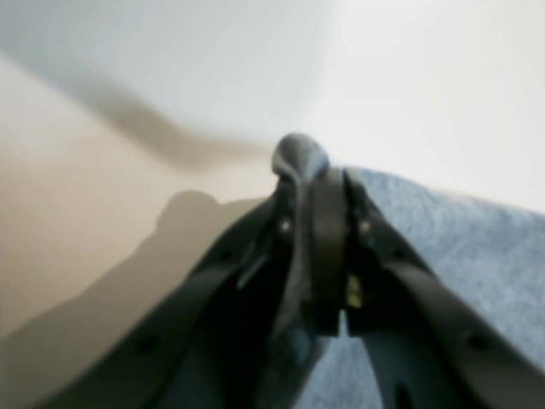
Out of point (85, 225) and point (361, 86), closest to the camera is point (85, 225).
The estimated distance from point (194, 382) to point (103, 181) is 104 mm.
Out of point (194, 382) and point (91, 253), the one further from the camera is point (91, 253).
The camera is separated from point (232, 42) by 170 mm.
Along the camera's viewing axis, point (103, 181) is 150 mm out.
